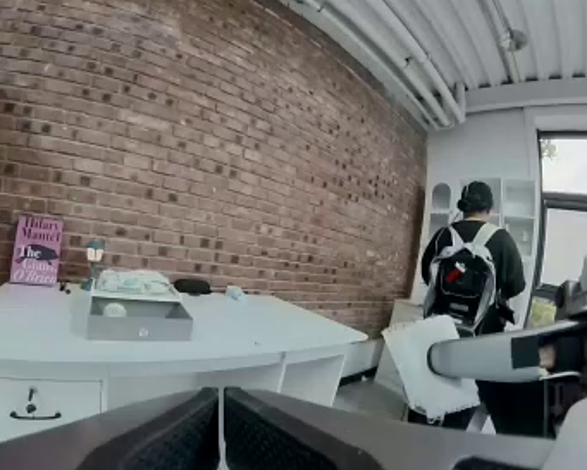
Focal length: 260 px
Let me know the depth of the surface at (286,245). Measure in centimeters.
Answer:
148.6
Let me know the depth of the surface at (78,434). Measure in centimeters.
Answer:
4.5
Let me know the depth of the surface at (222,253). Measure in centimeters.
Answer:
119.9
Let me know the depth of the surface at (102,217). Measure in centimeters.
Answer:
81.4
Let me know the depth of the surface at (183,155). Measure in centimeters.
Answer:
104.3
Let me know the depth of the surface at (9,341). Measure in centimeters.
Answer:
26.8
